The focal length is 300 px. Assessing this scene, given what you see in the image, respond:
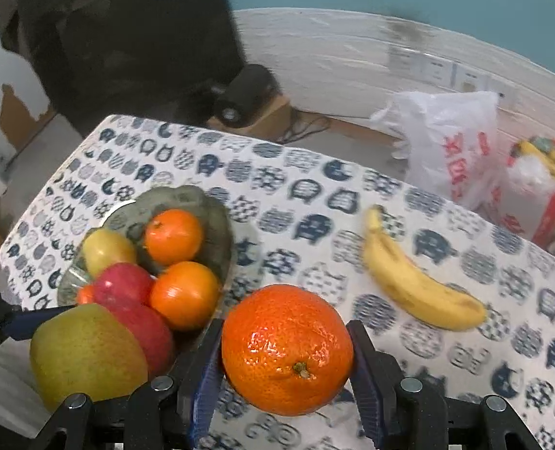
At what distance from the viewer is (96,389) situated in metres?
0.105

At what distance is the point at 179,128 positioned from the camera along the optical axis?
45.5 centimetres

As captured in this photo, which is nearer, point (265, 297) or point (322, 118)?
point (265, 297)

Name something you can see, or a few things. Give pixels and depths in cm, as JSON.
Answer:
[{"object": "bright round orange mandarin", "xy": [286, 357], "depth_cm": 8.1}]

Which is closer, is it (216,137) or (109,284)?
(109,284)

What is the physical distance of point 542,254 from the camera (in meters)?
0.223

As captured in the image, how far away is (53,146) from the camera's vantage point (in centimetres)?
157.5

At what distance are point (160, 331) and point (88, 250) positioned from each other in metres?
0.166

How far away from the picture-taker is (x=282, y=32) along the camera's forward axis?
0.768 metres

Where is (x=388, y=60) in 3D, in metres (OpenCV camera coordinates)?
(0.284, -0.440, 0.662)

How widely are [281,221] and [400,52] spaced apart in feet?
2.017

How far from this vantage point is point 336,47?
0.720m

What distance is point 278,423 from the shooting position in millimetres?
206

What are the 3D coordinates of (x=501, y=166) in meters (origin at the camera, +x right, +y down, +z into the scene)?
(0.491, -0.144, 0.517)

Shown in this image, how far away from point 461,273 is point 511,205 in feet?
1.349

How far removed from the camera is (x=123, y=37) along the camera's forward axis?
1.836ft

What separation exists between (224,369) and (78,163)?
0.601m

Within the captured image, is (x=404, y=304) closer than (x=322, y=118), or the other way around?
(x=404, y=304)
